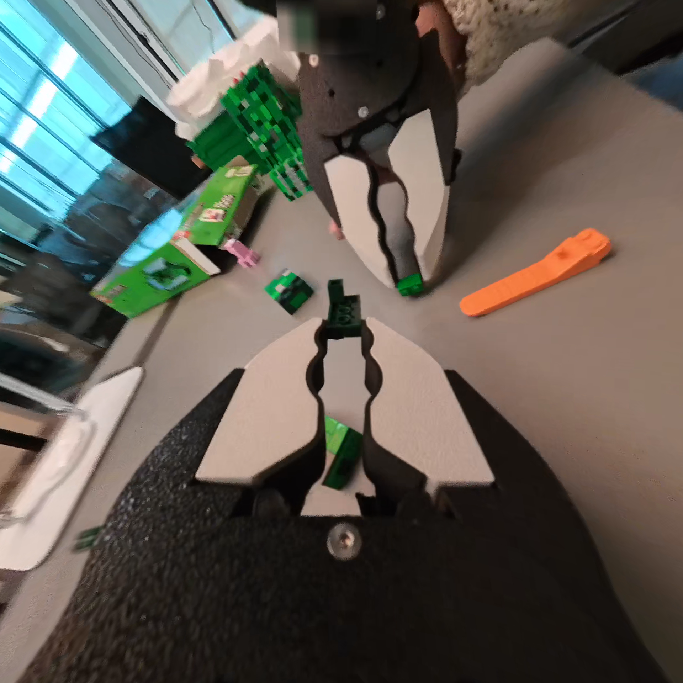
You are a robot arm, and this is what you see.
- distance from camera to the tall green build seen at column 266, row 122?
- 14.8 in
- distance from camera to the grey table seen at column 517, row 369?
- 5.6 in
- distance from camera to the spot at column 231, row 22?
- 117.7 in
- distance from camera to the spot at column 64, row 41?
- 123.8 in
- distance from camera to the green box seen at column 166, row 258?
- 17.1 in
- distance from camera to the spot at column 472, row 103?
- 12.2 in
